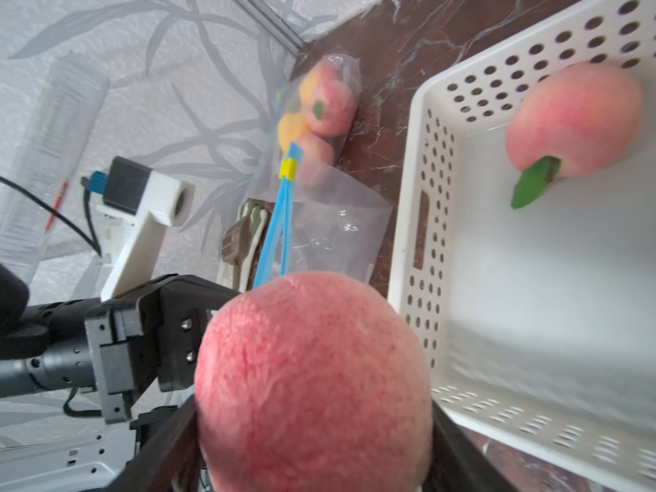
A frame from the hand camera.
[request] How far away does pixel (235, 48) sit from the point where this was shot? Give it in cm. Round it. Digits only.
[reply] 63
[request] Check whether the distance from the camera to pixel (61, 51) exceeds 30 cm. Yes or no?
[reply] Yes.
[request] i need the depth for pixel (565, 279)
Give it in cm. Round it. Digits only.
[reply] 22
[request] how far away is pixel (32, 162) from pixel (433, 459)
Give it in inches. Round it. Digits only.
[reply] 27
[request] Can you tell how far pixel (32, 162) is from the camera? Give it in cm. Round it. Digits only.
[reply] 44
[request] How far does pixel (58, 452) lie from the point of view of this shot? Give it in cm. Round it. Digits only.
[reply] 32
